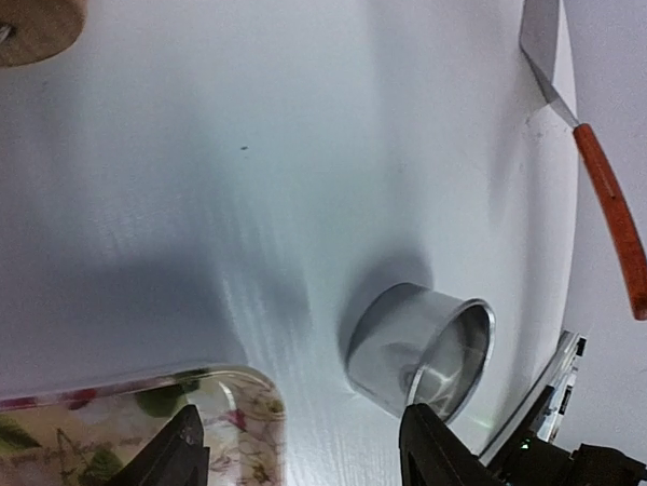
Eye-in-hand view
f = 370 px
Out of pixel column 178, row 180 and pixel column 336, row 63, closest to the camera is pixel column 178, row 180.
Measured from the camera, pixel column 121, row 178 is 7.9 centimeters away.
The distance from the camera to pixel column 532, row 309 is 28.3 centimeters.
The picture puts pixel column 71, row 454 at a depth of 7.6 centimeters.
Pixel column 178, row 180 and pixel column 326, row 268 are 5.8 centimeters apart.
